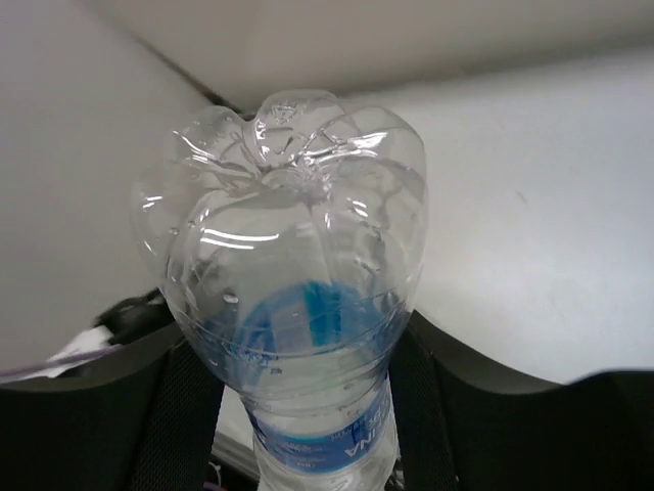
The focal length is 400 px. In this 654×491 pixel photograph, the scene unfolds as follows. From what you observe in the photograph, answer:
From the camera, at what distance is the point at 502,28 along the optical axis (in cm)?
59.1

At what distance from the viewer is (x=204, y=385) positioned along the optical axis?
107 millimetres

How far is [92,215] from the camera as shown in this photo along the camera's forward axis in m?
0.80

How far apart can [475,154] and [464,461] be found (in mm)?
640

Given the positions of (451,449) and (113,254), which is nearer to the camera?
(451,449)

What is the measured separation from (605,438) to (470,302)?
57.1 cm

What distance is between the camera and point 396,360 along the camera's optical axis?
0.383ft

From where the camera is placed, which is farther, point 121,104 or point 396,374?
point 121,104

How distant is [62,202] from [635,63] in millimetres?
968

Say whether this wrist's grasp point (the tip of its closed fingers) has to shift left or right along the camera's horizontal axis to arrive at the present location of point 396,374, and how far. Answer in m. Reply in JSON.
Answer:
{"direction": "right", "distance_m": 0.026}

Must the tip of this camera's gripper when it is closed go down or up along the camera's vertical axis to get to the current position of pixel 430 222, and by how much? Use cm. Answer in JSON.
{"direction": "up", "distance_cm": 6.4}

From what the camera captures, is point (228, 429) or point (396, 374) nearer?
point (396, 374)

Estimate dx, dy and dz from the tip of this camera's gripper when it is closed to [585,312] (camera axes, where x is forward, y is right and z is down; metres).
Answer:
(0.343, 0.327, 0.059)

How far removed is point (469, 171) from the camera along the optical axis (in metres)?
0.64

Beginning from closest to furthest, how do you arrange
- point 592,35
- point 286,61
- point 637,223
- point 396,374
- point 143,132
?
point 396,374 → point 637,223 → point 592,35 → point 286,61 → point 143,132

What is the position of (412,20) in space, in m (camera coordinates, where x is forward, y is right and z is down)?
(0.623, 0.133, -0.362)

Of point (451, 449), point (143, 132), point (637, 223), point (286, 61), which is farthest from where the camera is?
point (143, 132)

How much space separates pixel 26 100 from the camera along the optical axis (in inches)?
27.24

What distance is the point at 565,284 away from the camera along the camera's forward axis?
1.684 feet

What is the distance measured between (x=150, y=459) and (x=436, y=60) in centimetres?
75.4

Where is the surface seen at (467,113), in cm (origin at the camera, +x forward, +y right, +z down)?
(66.7, 23.5, -23.2)

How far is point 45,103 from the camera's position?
716 mm

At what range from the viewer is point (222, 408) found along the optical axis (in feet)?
2.51

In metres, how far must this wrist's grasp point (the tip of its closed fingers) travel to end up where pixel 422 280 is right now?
0.50

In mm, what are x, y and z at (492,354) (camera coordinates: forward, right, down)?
(536, 222, 138)

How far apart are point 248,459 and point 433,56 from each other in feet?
2.52

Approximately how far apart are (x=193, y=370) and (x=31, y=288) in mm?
815
